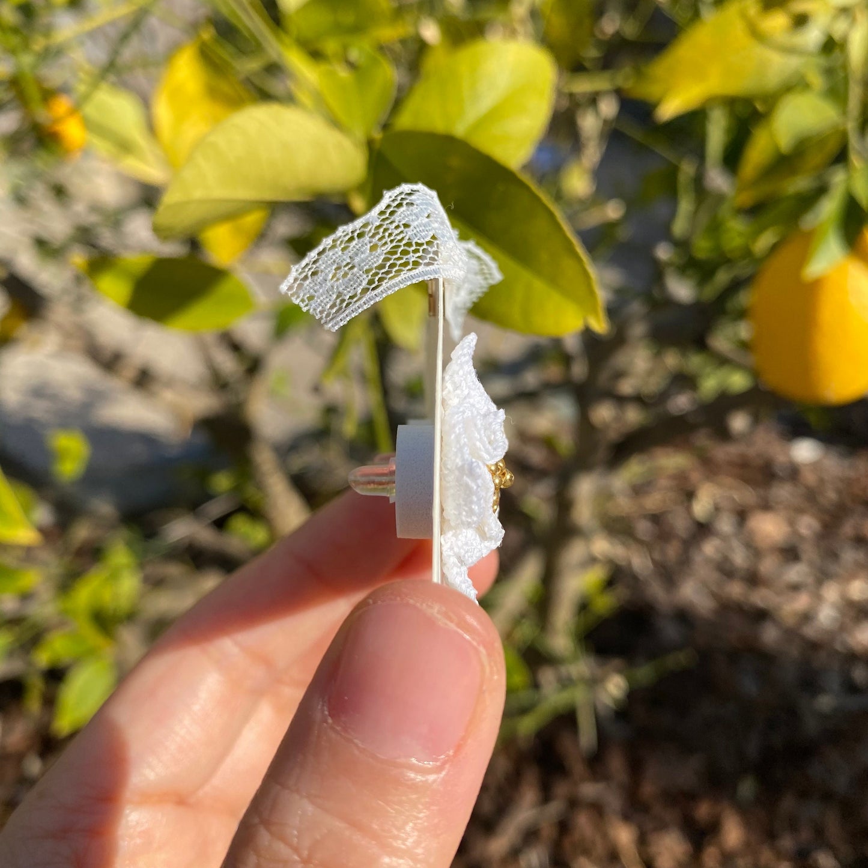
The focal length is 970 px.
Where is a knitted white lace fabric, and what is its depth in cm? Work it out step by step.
Position in the image: (469, 468)
Opposite edges: (469, 595), (471, 333)
Apparent size = sqrt((471 - 469)^2 + (595 - 333)^2) = 262 px
Real size ≈ 2.7 cm
Depth = focal length * real size / apparent size = 970 * 2.7 / 262 = 10.0 cm
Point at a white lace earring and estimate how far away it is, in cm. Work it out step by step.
Position in the image: (458, 403)
Opposite edges: (384, 194), (475, 597)
Apparent size = sqrt((475 - 384)^2 + (597 - 194)^2) = 413 px
Real size ≈ 4.2 cm
Depth = focal length * real size / apparent size = 970 * 4.2 / 413 = 9.9 cm
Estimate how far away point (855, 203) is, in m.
0.120
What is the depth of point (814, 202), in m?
0.127
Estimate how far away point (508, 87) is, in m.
0.113
